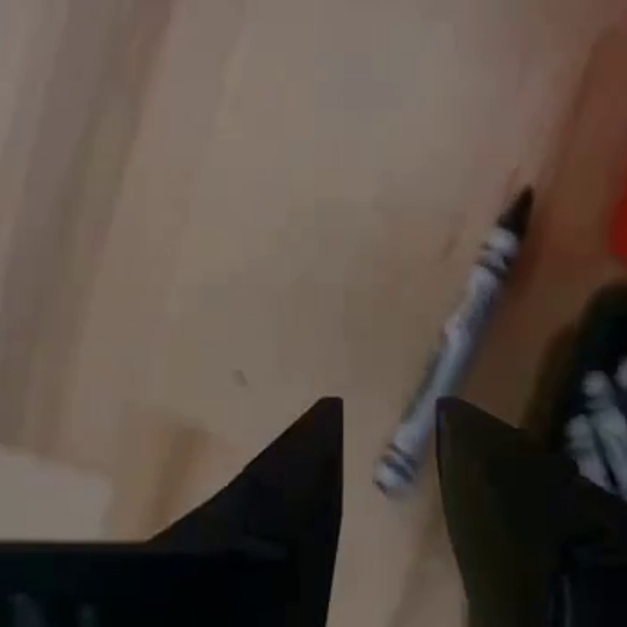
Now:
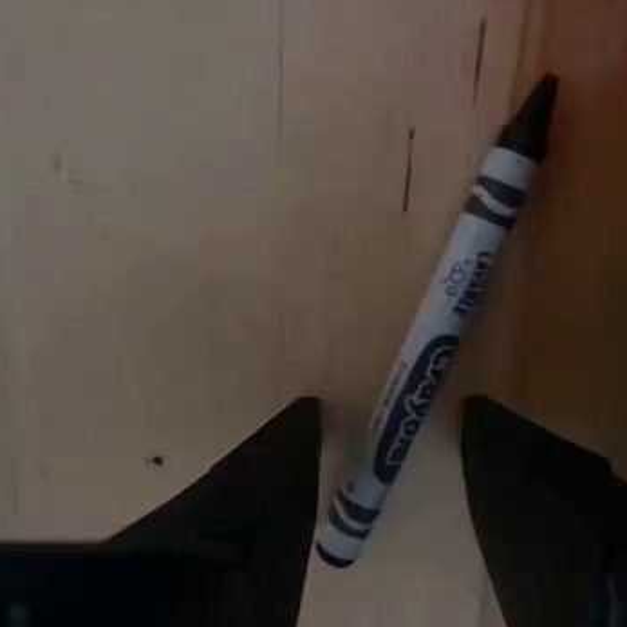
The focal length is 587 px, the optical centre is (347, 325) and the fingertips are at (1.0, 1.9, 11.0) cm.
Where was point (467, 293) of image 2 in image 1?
[471, 318]
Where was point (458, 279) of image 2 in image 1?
[469, 307]
